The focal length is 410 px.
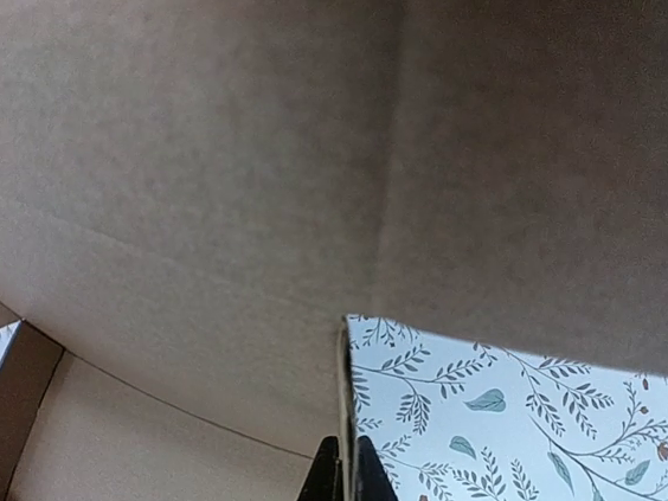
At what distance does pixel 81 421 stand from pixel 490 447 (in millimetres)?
322

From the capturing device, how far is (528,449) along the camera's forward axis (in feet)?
0.811

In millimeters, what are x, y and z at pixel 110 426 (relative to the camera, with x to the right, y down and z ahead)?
(-180, 142, 270)

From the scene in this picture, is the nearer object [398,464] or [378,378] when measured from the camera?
[398,464]

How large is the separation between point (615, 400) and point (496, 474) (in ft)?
0.397

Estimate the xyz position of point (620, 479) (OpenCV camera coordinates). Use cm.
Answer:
(22.0, 17.8, 22.3)

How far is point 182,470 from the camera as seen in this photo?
0.257m

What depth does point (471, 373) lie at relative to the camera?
0.282 meters

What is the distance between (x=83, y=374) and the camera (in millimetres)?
290

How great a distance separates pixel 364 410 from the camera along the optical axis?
0.272 meters

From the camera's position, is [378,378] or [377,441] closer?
[377,441]

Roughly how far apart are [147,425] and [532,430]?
0.295 metres

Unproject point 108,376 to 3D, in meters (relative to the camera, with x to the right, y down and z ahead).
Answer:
(-0.190, 0.106, 0.293)

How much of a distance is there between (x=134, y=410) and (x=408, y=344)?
22.5 centimetres

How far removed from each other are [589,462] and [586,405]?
4.6 cm

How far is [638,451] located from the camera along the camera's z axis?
0.232 m

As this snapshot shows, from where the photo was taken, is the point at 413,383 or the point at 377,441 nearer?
the point at 377,441

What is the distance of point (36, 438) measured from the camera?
10.05 inches

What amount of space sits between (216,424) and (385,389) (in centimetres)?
12.9

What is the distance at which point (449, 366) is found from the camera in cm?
28.7

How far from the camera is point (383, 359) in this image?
0.292 metres
